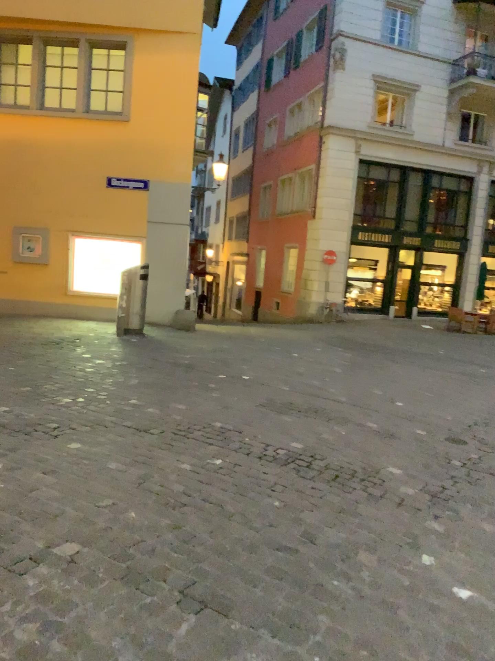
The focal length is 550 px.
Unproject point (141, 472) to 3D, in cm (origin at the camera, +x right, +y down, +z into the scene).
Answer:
(-63, 90, 332)

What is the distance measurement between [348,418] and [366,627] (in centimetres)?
287

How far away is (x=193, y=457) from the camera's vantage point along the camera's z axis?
12.0 ft

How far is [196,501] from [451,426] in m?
2.81

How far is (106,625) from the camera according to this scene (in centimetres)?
194

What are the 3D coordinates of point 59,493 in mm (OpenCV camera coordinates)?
(-1015, 920, 2971)

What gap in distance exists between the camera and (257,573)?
2.35 metres

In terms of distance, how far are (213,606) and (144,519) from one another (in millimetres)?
743

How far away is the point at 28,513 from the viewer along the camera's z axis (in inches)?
107

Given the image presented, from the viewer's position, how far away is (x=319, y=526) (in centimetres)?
281

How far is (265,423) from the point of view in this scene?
14.9ft

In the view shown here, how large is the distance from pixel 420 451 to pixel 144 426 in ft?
6.94

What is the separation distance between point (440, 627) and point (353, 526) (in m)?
0.77

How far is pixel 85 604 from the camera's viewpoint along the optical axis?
2047 millimetres

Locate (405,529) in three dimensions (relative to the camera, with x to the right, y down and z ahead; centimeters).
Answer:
(83, 107, 286)

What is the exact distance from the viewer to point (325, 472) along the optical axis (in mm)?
3566

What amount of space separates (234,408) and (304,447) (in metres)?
1.05

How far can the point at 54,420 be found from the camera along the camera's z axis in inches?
167
